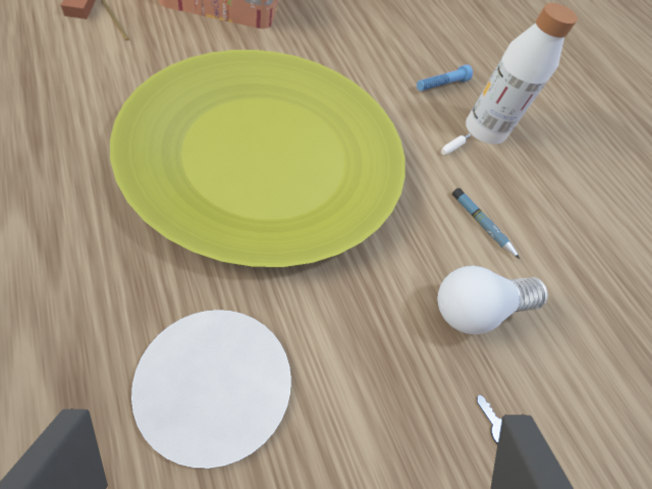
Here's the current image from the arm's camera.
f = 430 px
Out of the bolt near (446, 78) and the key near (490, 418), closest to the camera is the key.
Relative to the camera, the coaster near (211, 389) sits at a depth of 28.3 centimetres.
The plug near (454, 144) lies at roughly 44.3 centimetres from the camera.
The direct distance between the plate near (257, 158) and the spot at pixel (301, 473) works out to 25.9 centimetres.
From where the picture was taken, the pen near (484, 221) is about 39.5 centimetres away.
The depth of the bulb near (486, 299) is 30.3 centimetres.
